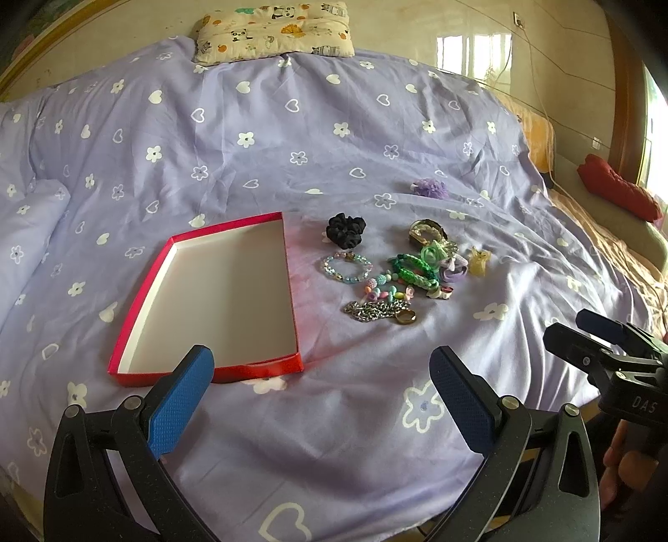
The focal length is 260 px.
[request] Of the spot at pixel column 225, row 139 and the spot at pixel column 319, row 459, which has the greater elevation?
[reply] the spot at pixel column 225, row 139
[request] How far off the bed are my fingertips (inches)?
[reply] 2.7 inches
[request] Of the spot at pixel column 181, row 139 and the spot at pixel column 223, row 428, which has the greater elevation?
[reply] the spot at pixel column 181, row 139
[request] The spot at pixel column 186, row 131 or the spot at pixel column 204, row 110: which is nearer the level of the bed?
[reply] the spot at pixel column 186, row 131
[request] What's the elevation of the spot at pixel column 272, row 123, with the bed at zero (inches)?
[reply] 4.2 inches
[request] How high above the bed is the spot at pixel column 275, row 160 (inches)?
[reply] 0.8 inches
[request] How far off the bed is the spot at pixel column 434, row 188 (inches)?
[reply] 0.9 inches
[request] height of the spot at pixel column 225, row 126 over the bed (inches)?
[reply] 4.4 inches
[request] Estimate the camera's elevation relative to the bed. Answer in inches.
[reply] 7.1 inches
